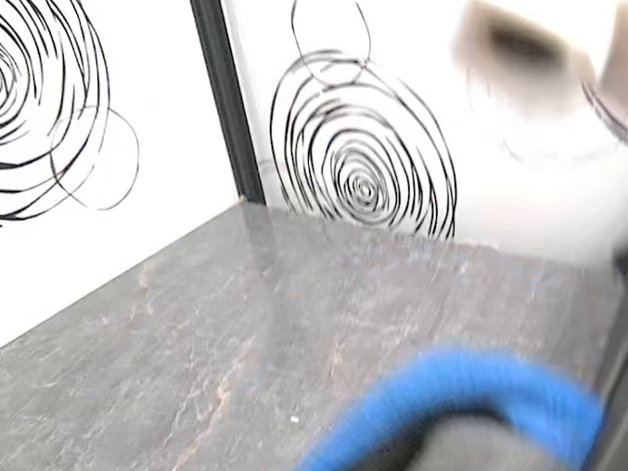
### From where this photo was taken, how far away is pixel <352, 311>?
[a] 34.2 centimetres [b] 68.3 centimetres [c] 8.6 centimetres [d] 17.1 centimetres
[b] 68.3 centimetres

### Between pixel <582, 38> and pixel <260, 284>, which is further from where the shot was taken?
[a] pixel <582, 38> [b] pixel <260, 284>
[b] pixel <260, 284>

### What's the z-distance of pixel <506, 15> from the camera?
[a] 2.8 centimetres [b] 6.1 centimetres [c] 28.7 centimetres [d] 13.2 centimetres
[d] 13.2 centimetres

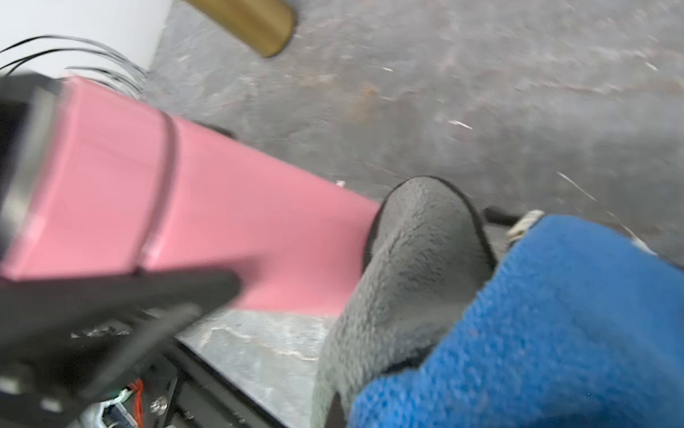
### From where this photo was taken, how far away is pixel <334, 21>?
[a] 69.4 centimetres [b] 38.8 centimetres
[b] 38.8 centimetres

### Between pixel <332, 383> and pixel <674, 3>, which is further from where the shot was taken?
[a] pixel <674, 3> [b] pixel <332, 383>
[a] pixel <674, 3>

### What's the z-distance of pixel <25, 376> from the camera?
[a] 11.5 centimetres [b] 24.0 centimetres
[a] 11.5 centimetres

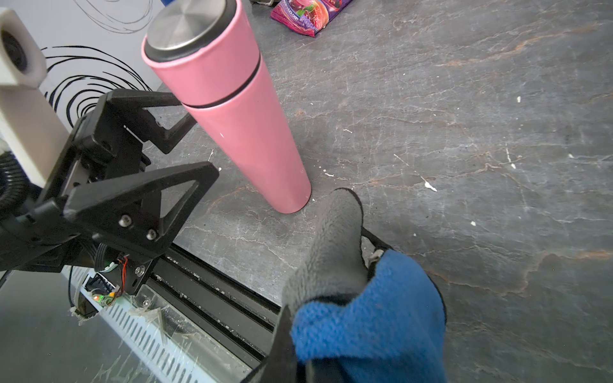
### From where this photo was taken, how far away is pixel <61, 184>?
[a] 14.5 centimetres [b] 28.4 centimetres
[a] 14.5 centimetres

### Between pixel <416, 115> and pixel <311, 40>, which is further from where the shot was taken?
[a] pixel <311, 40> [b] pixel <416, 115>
[a] pixel <311, 40>

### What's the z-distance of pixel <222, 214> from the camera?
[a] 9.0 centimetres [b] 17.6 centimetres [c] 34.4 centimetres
[c] 34.4 centimetres

